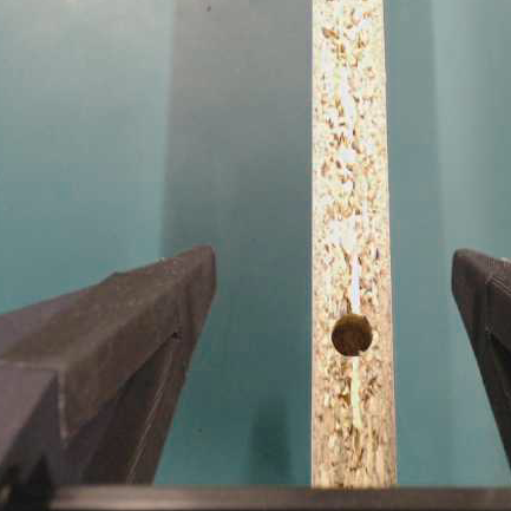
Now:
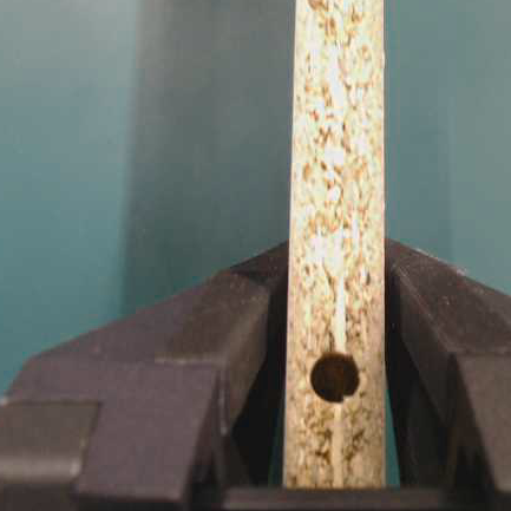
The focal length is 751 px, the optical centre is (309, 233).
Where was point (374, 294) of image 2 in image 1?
[382, 266]
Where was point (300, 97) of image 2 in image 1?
[317, 109]
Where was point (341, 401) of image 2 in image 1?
[357, 354]
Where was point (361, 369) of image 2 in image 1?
[373, 328]
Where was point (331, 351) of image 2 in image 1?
[348, 313]
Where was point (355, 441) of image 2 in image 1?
[370, 386]
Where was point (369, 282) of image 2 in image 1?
[378, 257]
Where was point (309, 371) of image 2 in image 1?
[331, 330]
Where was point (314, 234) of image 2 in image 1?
[332, 219]
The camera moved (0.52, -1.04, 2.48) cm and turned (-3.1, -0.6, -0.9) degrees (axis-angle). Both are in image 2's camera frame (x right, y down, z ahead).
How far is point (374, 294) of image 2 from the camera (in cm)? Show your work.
Same point in image 1: (382, 266)
Lens distortion: small
Without the rotation = (382, 266) rotated by (3.1, 0.6, 0.9) degrees = (390, 227)
Disparity in y = 227 - 294 = -67 px
Pixels from centre = 227 - 233 = -6 px
Depth = (focal length · move down - pixels from centre · move ahead) / disparity = (751 · (-1.04) - (-6) · 2.48) / (-67) = (-781.04 - (-14.88)) / (-67) = -766.16 / (-67) = 11.4 cm
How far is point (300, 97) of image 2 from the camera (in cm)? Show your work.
Same point in image 1: (317, 109)
Lens distortion: small
Without the rotation = (317, 109) rotated by (3.1, 0.6, 0.9) degrees = (327, 67)
Disparity in y = 67 - 97 = -30 px
Pixels from centre = 67 - 233 = -166 px
Depth = (focal length · move down - pixels from centre · move ahead) / disparity = (751 · (-1.04) - (-166) · 2.48) / (-30) = (-781.04 - (-411.68)) / (-30) = -369.36 / (-30) = 12.3 cm
